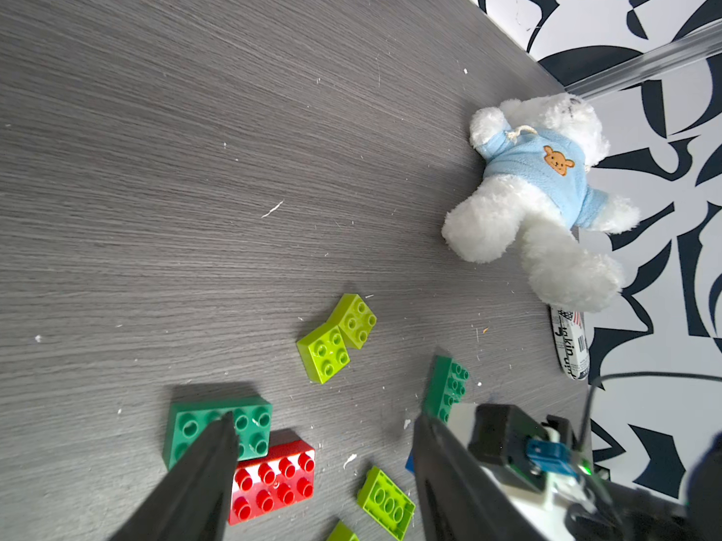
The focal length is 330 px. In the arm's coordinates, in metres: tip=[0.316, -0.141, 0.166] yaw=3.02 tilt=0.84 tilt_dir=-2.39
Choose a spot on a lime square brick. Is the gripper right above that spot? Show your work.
Lime square brick: at (387, 503)
Where the gripper would land: (184, 363)
Error right in the image ≈ 0.181 m
Error up in the image ≈ -0.133 m
Image right, in the arm's axes = (cos(yaw), sin(yaw)) = (cos(3.02), sin(3.02)) = (-0.993, 0.121)
Image up, in the arm's axes = (-sin(yaw), cos(yaw)) = (-0.121, -0.993)
Move = error right × image right + error up × image up = 0.181 × (-0.993, 0.121) + (-0.133) × (-0.121, -0.993) = (-0.164, 0.154) m
Goal = tip + move = (0.316, -0.141) + (-0.164, 0.154) = (0.152, 0.013) m
Distance to move = √((-0.164)² + 0.154²) = 0.225 m
Lined up (within 0.02 m)? 0.225 ≥ 0.02, so no
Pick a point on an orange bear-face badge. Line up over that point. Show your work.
Orange bear-face badge: at (553, 158)
Where the gripper would land: (184, 363)
Error right in the image ≈ 0.384 m
Error up in the image ≈ 0.194 m
Image right, in the arm's axes = (cos(yaw), sin(yaw)) = (cos(3.02), sin(3.02)) = (-0.993, 0.121)
Image up, in the arm's axes = (-sin(yaw), cos(yaw)) = (-0.121, -0.993)
Move = error right × image right + error up × image up = 0.384 × (-0.993, 0.121) + 0.194 × (-0.121, -0.993) = (-0.405, -0.146) m
Goal = tip + move = (0.316, -0.141) + (-0.405, -0.146) = (-0.089, -0.287) m
Distance to move = √((-0.405)² + (-0.146)²) = 0.431 m
Lined up already (within 0.02 m)? 0.431 ≥ 0.02, so no
